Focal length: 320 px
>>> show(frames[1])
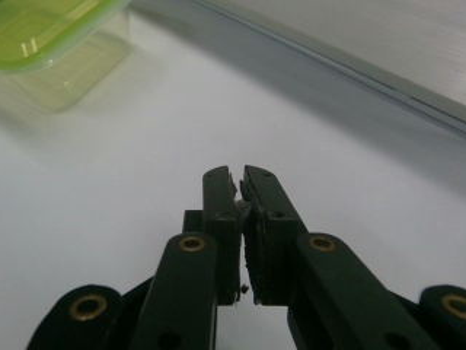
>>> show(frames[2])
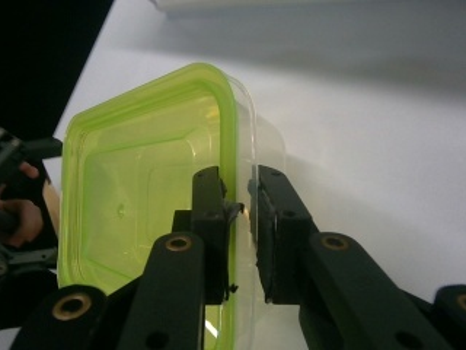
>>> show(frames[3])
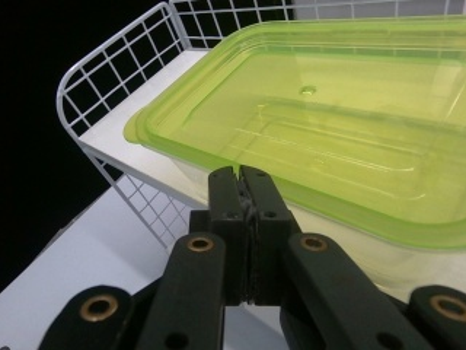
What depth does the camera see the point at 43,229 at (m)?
0.60
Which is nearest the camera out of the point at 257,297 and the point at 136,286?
point at 257,297
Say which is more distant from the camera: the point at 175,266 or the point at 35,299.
point at 35,299
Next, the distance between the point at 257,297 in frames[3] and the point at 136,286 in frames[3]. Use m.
0.35
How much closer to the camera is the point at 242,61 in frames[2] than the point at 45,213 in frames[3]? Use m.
0.38
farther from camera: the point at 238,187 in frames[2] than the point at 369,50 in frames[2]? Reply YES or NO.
NO
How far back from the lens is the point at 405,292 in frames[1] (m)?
0.14
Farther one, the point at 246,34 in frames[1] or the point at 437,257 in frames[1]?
point at 246,34 in frames[1]
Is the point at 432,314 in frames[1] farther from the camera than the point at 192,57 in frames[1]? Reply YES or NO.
NO
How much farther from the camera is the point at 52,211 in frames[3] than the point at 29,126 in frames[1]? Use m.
0.40
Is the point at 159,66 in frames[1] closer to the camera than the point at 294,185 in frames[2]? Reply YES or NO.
NO
